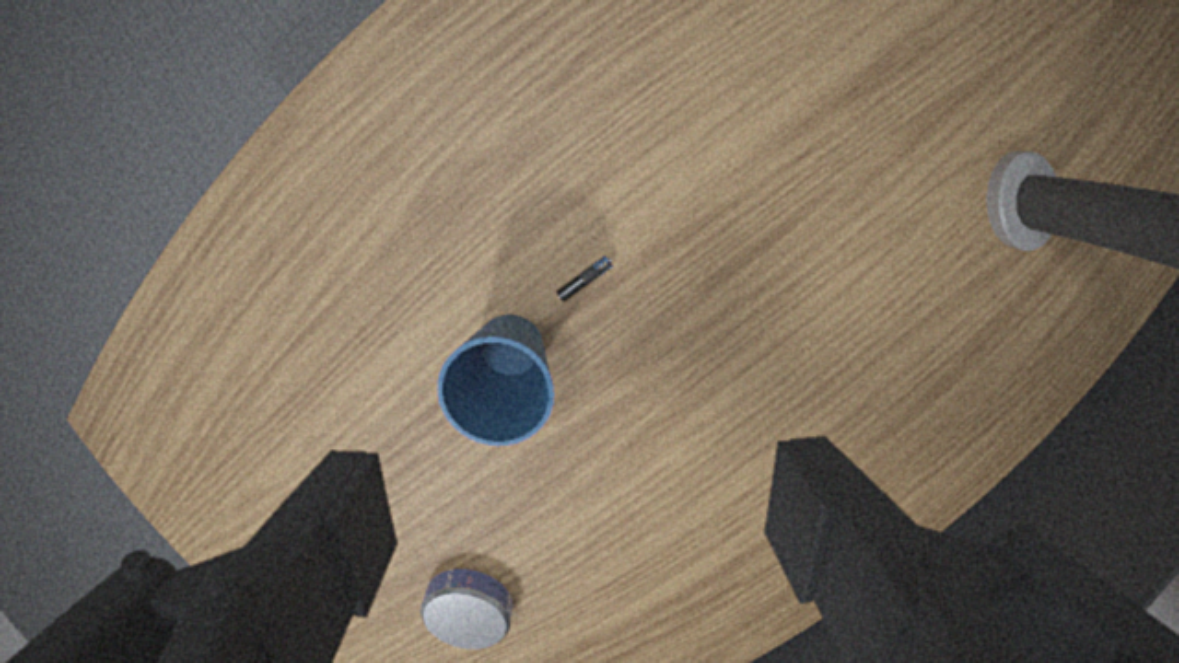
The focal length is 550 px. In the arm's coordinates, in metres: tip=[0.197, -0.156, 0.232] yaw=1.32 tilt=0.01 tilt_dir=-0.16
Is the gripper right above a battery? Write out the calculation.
Battery: at (584, 279)
Spot straight below the gripper: (571, 248)
Offset right in the image ≈ 0.008 m
Offset up in the image ≈ -0.021 m
Image right, in the arm's axes = (cos(yaw), sin(yaw)) = (cos(1.32), sin(1.32)) = (0.248, 0.969)
Image up, in the arm's axes = (-sin(yaw), cos(yaw)) = (-0.969, 0.248)
Move = offset right * image right + offset up * image up = 0.008 * (0.248, 0.969) + (-0.021) * (-0.969, 0.248) = (0.022, 0.003) m
Target = tip + move = (0.197, -0.156) + (0.022, 0.003) = (0.219, -0.153) m
Distance to move = sqrt(0.022^2 + 0.003^2) = 0.022 m
Lined up (within 0.02 m)? 0.022 >= 0.02, so no
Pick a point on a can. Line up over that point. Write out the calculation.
Can: at (466, 608)
Spot straight below the gripper: (571, 248)
Offset right in the image ≈ -0.105 m
Offset up in the image ≈ -0.308 m
Image right, in the arm's axes = (cos(yaw), sin(yaw)) = (cos(1.32), sin(1.32)) = (0.248, 0.969)
Image up, in the arm's axes = (-sin(yaw), cos(yaw)) = (-0.969, 0.248)
Move = offset right * image right + offset up * image up = -0.105 * (0.248, 0.969) + (-0.308) * (-0.969, 0.248) = (0.272, -0.178) m
Target = tip + move = (0.197, -0.156) + (0.272, -0.178) = (0.469, -0.334) m
Distance to move = sqrt(0.272^2 + (-0.178)^2) = 0.325 m
Already lined up (within 0.02 m)? 0.325 >= 0.02, so no
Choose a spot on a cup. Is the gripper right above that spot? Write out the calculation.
Cup: at (498, 383)
Spot straight below the gripper: (571, 248)
Offset right in the image ≈ -0.056 m
Offset up in the image ≈ -0.094 m
Image right, in the arm's axes = (cos(yaw), sin(yaw)) = (cos(1.32), sin(1.32)) = (0.248, 0.969)
Image up, in the arm's axes = (-sin(yaw), cos(yaw)) = (-0.969, 0.248)
Move = offset right * image right + offset up * image up = -0.056 * (0.248, 0.969) + (-0.094) * (-0.969, 0.248) = (0.077, -0.078) m
Target = tip + move = (0.197, -0.156) + (0.077, -0.078) = (0.274, -0.234) m
Distance to move = sqrt(0.077^2 + (-0.078)^2) = 0.110 m
Lined up (within 0.02 m)? 0.110 >= 0.02, so no
